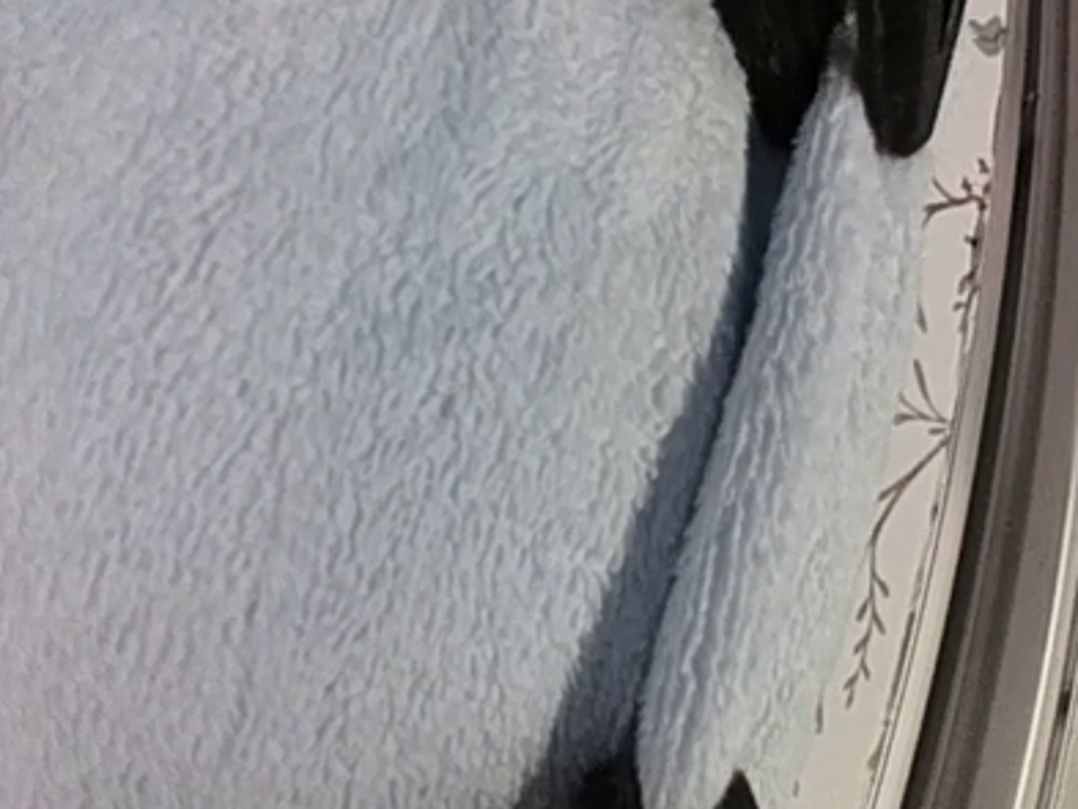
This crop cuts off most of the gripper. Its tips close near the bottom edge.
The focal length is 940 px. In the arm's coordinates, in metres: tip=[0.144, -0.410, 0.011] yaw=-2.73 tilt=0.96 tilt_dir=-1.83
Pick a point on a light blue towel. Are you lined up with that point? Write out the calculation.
Light blue towel: at (209, 377)
Spot straight below the gripper: (666, 805)
Offset right in the image ~ -0.052 m
Offset up in the image ~ 0.041 m
Image right, in the arm's axes = (cos(yaw), sin(yaw)) = (cos(-2.73), sin(-2.73)) = (-0.916, -0.400)
Image up, in the arm's axes = (-sin(yaw), cos(yaw)) = (0.400, -0.916)
Move = offset right * image right + offset up * image up = -0.052 * (-0.916, -0.400) + 0.041 * (0.400, -0.916) = (0.064, -0.017) m
Goal = tip + move = (0.144, -0.410) + (0.064, -0.017) = (0.208, -0.427) m
Distance to move = sqrt(0.064**2 + (-0.017)**2) = 0.066 m
Lined up (within 0.02 m)? 0.066 >= 0.02, so no
